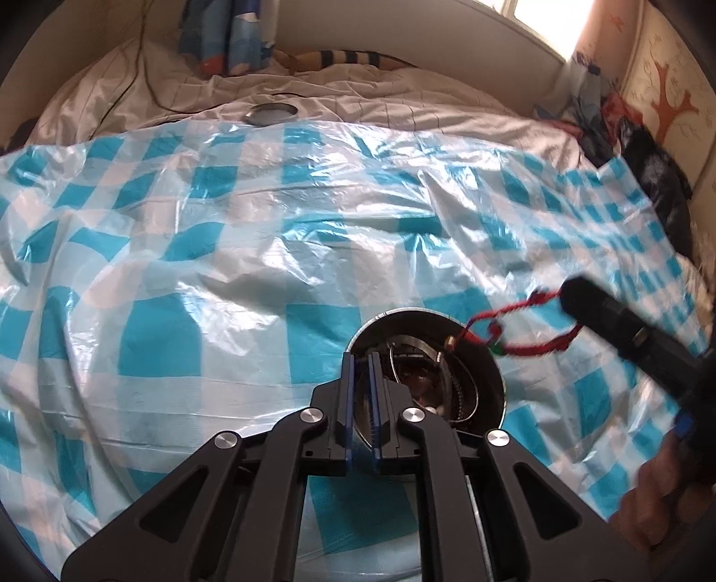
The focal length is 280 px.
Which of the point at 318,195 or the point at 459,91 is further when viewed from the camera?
the point at 459,91

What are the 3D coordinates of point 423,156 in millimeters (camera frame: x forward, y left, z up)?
(387, -106, 210)

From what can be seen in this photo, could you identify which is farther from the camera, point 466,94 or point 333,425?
point 466,94

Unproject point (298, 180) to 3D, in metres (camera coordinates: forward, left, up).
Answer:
(0.291, 0.065, 0.126)

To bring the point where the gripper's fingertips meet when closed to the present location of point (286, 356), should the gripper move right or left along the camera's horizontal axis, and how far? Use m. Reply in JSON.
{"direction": "left", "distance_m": 0.043}

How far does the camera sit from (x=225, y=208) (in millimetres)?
252

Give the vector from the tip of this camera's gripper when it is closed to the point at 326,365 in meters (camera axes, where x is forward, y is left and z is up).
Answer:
(0.042, 0.018, -0.013)

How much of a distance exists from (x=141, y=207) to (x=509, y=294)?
1.300ft

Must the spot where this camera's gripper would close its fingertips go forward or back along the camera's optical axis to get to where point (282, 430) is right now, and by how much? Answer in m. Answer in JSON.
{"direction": "back", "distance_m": 0.063}

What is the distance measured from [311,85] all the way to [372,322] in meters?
0.579

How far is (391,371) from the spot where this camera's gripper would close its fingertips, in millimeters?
36

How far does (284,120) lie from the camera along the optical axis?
15.83 inches

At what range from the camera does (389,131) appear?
0.436 meters

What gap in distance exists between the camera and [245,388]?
0.140 m

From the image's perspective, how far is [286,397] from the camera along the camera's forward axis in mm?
149

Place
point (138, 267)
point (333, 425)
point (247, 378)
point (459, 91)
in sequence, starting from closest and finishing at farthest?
point (333, 425) < point (247, 378) < point (138, 267) < point (459, 91)

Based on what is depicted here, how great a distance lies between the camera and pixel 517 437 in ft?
0.492

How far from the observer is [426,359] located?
0.544 feet

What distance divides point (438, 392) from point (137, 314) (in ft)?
0.655

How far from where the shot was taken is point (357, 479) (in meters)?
0.129

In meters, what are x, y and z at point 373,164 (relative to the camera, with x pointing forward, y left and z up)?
(0.353, -0.025, 0.175)

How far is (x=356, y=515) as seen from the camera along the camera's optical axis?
0.112 m

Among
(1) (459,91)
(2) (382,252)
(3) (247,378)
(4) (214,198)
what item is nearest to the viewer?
(3) (247,378)

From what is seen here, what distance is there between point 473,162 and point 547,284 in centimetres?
22.8

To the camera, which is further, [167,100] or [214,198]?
[167,100]

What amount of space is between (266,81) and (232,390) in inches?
25.60

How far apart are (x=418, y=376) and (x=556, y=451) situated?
5.19 inches
